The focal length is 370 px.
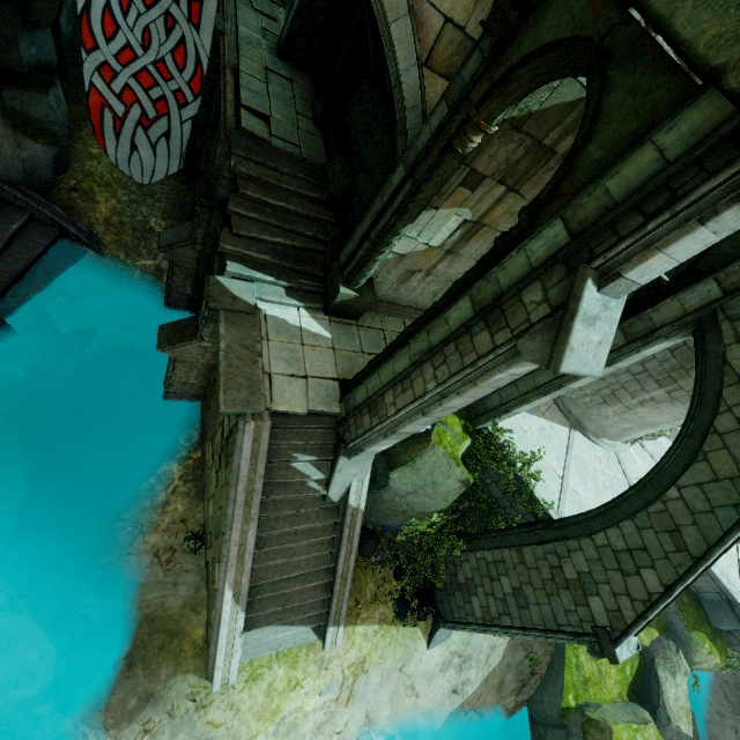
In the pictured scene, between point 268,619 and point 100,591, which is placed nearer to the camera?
point 268,619

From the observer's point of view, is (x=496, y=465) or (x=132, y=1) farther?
(x=496, y=465)

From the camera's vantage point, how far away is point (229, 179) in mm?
8734

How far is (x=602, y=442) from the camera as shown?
43.1ft

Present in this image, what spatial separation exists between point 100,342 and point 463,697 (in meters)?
15.8

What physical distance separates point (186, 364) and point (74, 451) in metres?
3.90

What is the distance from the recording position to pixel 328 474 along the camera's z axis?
8.40m

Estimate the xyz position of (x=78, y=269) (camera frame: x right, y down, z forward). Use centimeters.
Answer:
(-935, -320, 1185)

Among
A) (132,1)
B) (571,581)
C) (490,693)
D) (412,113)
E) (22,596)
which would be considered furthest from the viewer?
(490,693)

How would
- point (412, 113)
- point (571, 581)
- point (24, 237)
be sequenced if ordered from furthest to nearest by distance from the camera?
point (24, 237) → point (571, 581) → point (412, 113)

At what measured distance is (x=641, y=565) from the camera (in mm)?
6605

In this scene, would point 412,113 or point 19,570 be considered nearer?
point 412,113

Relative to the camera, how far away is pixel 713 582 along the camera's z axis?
520 inches

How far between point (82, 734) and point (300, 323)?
31.9 feet

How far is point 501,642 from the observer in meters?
12.2

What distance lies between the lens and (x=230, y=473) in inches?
294

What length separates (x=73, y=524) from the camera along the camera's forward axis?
9203 mm

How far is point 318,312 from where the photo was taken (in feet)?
29.9

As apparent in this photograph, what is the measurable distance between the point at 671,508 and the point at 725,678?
2165 centimetres

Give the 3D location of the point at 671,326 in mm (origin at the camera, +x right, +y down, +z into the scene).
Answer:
(5266, -758, 6469)

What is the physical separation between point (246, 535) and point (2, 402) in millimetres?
7853

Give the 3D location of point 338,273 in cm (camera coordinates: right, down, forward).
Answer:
(-74, -226, 866)

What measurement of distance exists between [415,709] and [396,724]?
27.1 inches
